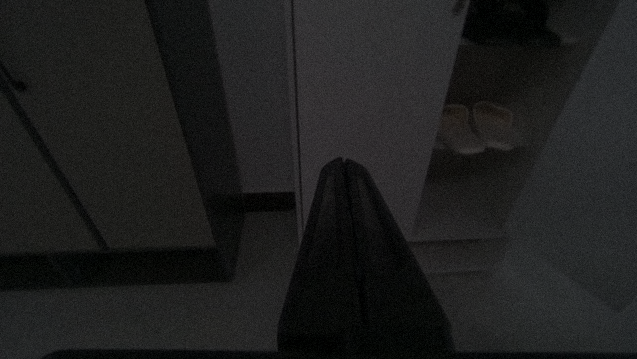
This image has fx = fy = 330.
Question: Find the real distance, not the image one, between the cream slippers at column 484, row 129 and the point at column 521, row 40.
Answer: 8.5 in

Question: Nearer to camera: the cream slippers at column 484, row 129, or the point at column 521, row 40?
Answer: the point at column 521, row 40

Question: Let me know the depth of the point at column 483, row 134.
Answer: 27.3 in

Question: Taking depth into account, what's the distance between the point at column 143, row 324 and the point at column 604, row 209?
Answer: 39.3 in

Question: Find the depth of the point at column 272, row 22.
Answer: 28.6 in

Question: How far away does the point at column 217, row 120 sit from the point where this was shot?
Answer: 29.4 in

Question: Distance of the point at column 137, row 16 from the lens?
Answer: 18.0 in

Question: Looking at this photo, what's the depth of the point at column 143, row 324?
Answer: 30.5 in

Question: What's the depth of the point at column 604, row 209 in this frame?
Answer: 23.0 in

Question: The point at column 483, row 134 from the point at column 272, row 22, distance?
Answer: 20.6 in

